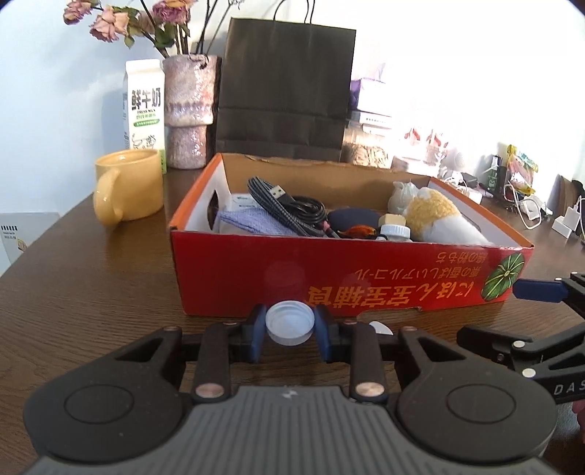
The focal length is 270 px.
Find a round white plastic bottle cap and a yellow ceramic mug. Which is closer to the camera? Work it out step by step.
Round white plastic bottle cap: at (290, 323), depth ≈ 12.1 cm
Yellow ceramic mug: at (128, 186), depth ≈ 28.1 cm
Compare the depths: 12.1 < 28.1
Closer to the camera: round white plastic bottle cap
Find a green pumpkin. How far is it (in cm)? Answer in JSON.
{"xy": [503, 277], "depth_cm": 20.5}
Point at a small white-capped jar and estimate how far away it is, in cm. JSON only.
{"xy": [395, 232], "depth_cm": 24.3}
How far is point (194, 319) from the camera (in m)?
0.185
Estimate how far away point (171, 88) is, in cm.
42.5
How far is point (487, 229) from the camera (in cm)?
26.6
